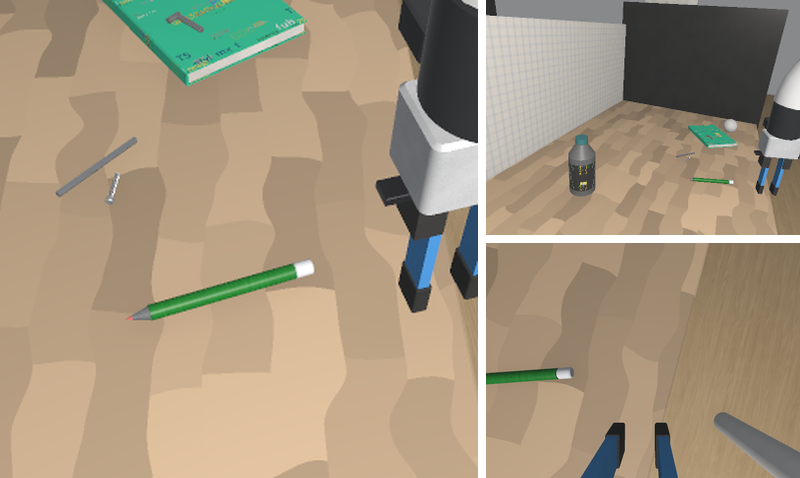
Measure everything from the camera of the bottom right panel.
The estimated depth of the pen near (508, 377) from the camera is 166 mm.
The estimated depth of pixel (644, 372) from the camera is 174 mm.
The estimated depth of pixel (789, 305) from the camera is 847 mm.
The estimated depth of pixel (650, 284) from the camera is 179 mm.
